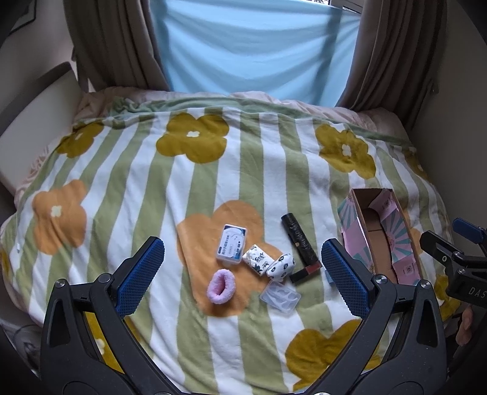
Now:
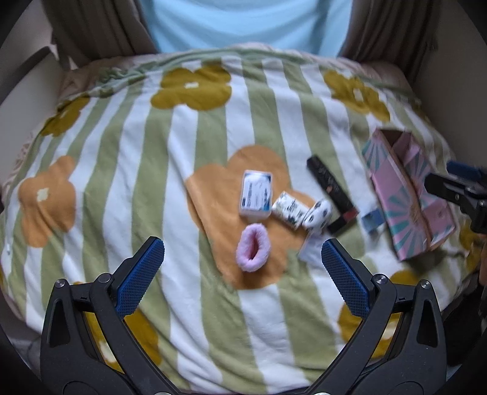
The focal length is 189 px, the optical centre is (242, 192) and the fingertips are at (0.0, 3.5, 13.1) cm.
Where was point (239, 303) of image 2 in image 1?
[206, 326]
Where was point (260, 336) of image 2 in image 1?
[219, 353]
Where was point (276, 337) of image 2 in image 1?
[232, 356]
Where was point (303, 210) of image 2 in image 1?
[268, 262]
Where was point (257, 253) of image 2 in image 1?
[223, 291]
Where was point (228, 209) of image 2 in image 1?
[208, 253]
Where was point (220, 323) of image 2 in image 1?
[190, 338]
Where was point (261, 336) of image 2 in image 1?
[220, 354]
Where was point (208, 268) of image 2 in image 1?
[186, 296]
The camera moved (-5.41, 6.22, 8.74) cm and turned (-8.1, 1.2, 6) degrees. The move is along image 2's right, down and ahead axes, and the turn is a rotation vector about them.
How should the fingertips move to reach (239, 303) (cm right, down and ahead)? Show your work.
In image 1: (206, 326)
Lens distortion: too large to triangulate
Estimated depth ~ 29.7 cm
Right of the camera ~ -0.7 cm
Down from the camera ~ 20.1 cm
From the fingertips = (right, down, depth) - fingertips = (-0.7, 20.1, 29.7) - (0.0, 3.5, 13.1) = (-0.7, 16.6, 16.6) cm
Between the fingers? no
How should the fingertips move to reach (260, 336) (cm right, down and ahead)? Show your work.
In image 1: (219, 353)
Lens distortion: too large to triangulate
Estimated depth ~ 26.5 cm
Right of the camera ~ 3.2 cm
Down from the camera ~ 25.9 cm
From the fingertips = (right, down, depth) - fingertips = (3.2, 25.9, 26.5) - (0.0, 3.5, 13.1) = (3.2, 22.4, 13.4) cm
Between the fingers? no
